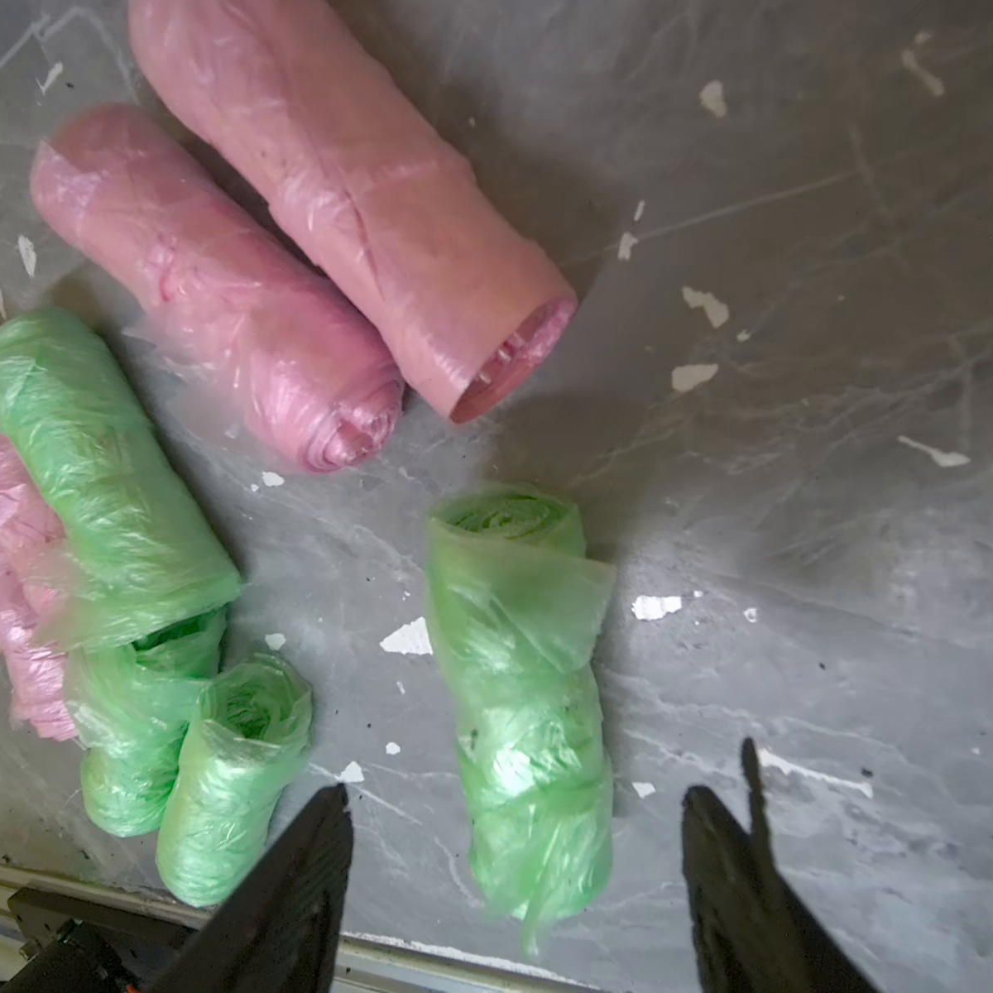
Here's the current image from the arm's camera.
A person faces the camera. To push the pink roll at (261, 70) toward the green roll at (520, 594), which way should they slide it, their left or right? left
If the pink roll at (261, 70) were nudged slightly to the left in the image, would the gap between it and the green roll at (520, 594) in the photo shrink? no
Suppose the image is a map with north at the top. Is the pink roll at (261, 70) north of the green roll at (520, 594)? yes
